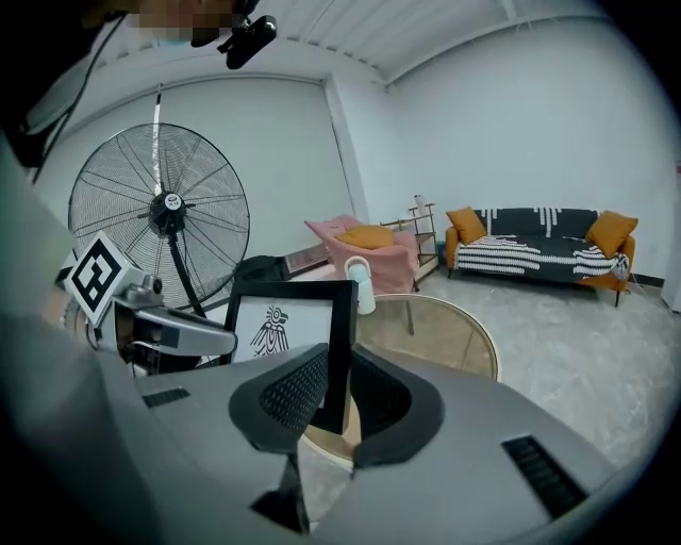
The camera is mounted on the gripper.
- How far from the camera would you say the spot at pixel [410, 143] is?
(A) 1.79 m (B) 3.82 m
- A
- What's the range from the camera to the spot at pixel [482, 276]?
(A) 1.35 m (B) 2.00 m
- A
- distance from the spot at pixel [377, 211] to the spot at pixel [478, 297]?
(A) 1.26 m (B) 2.76 m
- A
- From the camera's point of view, is the spot at pixel [478, 297] more than 2 m away?
(A) Yes (B) No
- B
- depth check: the spot at pixel [286, 153] vs the spot at pixel [377, 211], which is farther
(A) the spot at pixel [377, 211] (B) the spot at pixel [286, 153]
- A
- Camera-to-spot at pixel [318, 130] range?
(A) 5.23 m (B) 10.19 m (C) 2.68 m (D) 1.38 m
- D
- what depth is the spot at pixel [345, 129] at
(A) 0.41 m (B) 1.37 m (C) 0.75 m (D) 0.23 m
- B
